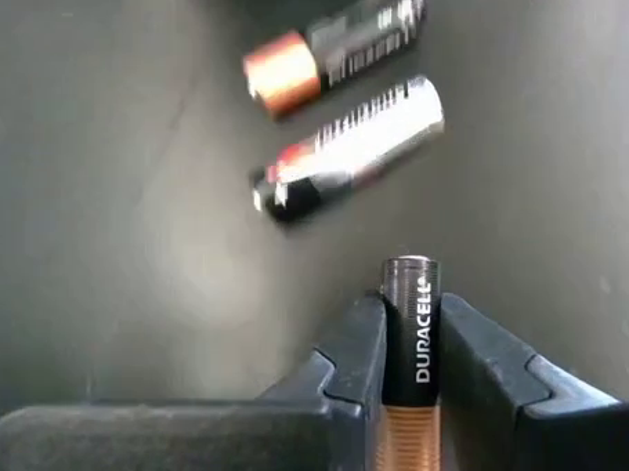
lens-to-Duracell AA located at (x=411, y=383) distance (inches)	3
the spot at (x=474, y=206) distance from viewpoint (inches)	5
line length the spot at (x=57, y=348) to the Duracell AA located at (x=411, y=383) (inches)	4
